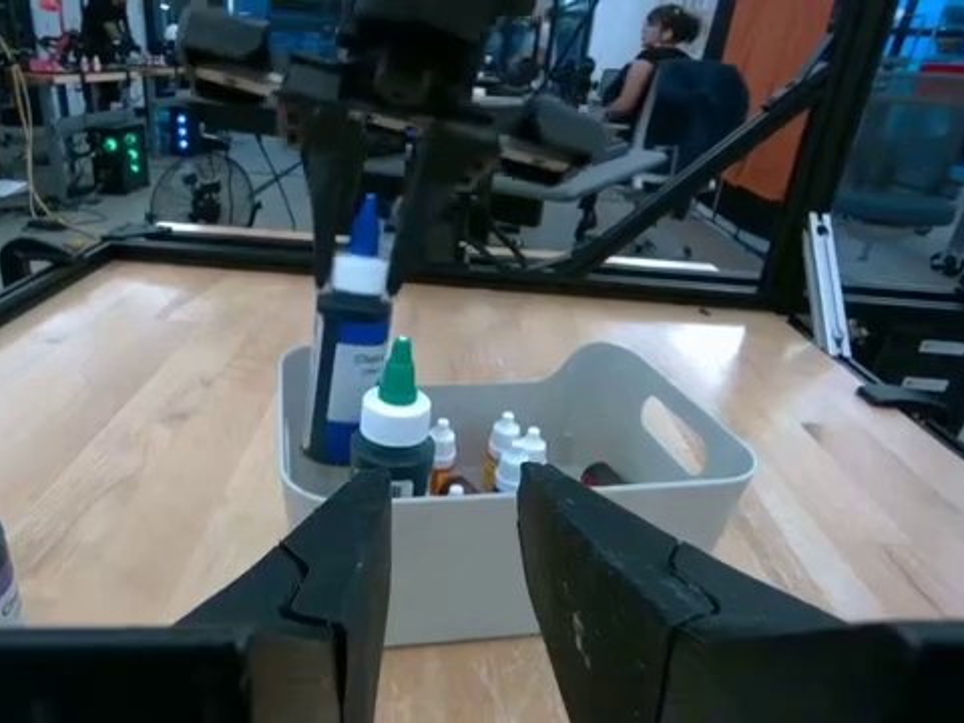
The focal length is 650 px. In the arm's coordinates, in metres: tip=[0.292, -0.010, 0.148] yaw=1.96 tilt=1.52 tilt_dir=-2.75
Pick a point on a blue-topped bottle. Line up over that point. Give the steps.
Blue-topped bottle: at (354, 308)
Where the gripper would land: below the picture
Offset right in the picture ≈ -0.025 m
Offset up in the picture ≈ 0.167 m
Picture right, in the arm's axes = (cos(yaw), sin(yaw)) = (cos(1.96), sin(1.96)) = (-0.379, 0.925)
Picture up, in the arm's axes = (-sin(yaw), cos(yaw)) = (-0.925, -0.379)
Move = offset right × picture right + offset up × picture up = -0.025 × (-0.379, 0.925) + 0.167 × (-0.925, -0.379) = (-0.145, -0.086) m
New position = tip + move = (0.292, -0.010) + (-0.145, -0.086) = (0.147, -0.096) m
Length of the move = √((-0.145)² + (-0.086)²) = 0.169 m
Lined up to begin with (within 0.02 m)? 0.169 ≥ 0.02, so no
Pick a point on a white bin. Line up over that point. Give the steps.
White bin: at (460, 601)
Where the gripper would land: below the picture
Offset right in the picture ≈ 0.025 m
Offset up in the picture ≈ 0.100 m
Picture right, in the arm's axes = (cos(yaw), sin(yaw)) = (cos(1.96), sin(1.96)) = (-0.379, 0.925)
Picture up, in the arm's axes = (-sin(yaw), cos(yaw)) = (-0.925, -0.379)
Move = offset right × picture right + offset up × picture up = 0.025 × (-0.379, 0.925) + 0.100 × (-0.925, -0.379) = (-0.102, -0.015) m
New position = tip + move = (0.292, -0.010) + (-0.102, -0.015) = (0.190, -0.025) m
Length of the move = √((-0.102)² + (-0.015)²) = 0.103 m
Lined up to begin with (within 0.02 m)? 0.103 ≥ 0.02, so no
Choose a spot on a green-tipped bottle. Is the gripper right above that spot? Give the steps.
Green-tipped bottle: at (394, 448)
Where the gripper would land: below the picture
Offset right in the picture ≈ -0.004 m
Offset up in the picture ≈ 0.119 m
Picture right, in the arm's axes = (cos(yaw), sin(yaw)) = (cos(1.96), sin(1.96)) = (-0.379, 0.925)
Picture up, in the arm's axes = (-sin(yaw), cos(yaw)) = (-0.925, -0.379)
Move = offset right × picture right + offset up × picture up = -0.004 × (-0.379, 0.925) + 0.119 × (-0.925, -0.379) = (-0.109, -0.049) m
New position = tip + move = (0.292, -0.010) + (-0.109, -0.049) = (0.183, -0.059) m
Length of the move = √((-0.109)² + (-0.049)²) = 0.120 m
Lined up (within 0.02 m)? 0.120 ≥ 0.02, so no
